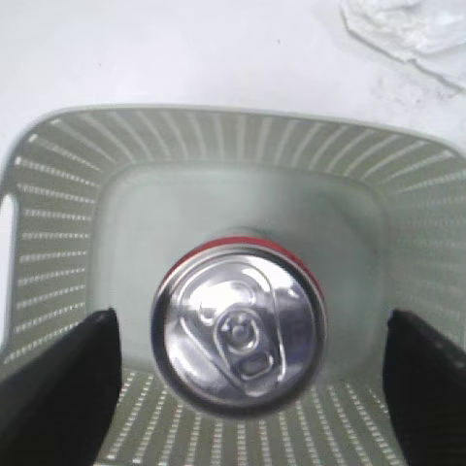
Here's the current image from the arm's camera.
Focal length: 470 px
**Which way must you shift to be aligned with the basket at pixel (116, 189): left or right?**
left

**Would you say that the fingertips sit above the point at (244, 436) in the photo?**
yes

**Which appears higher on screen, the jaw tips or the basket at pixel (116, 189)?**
the basket at pixel (116, 189)

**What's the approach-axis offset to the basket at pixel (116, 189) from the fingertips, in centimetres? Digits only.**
17.8

